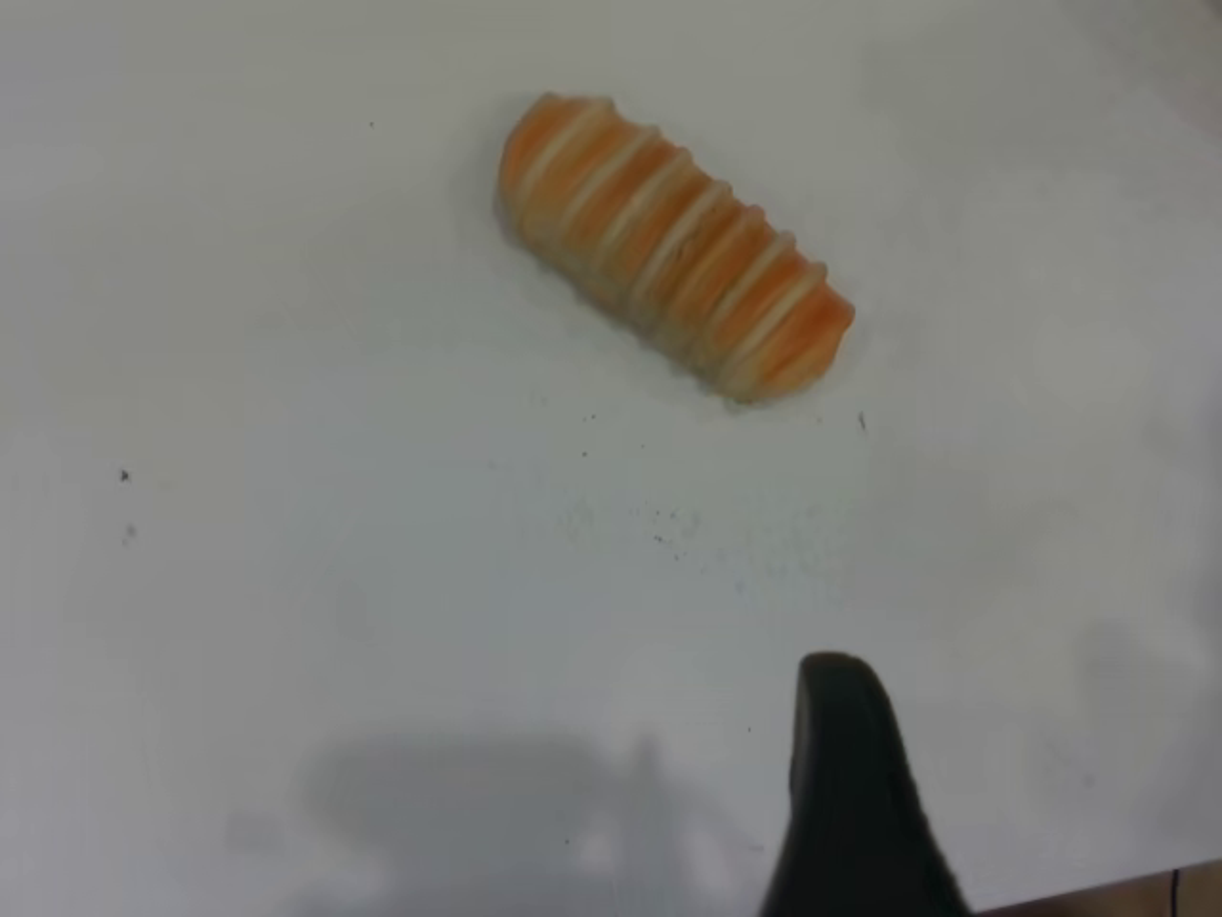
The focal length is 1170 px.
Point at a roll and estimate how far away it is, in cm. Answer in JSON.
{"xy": [673, 247], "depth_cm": 41.2}
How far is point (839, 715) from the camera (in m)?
0.11
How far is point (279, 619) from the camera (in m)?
0.41
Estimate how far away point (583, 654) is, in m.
0.42
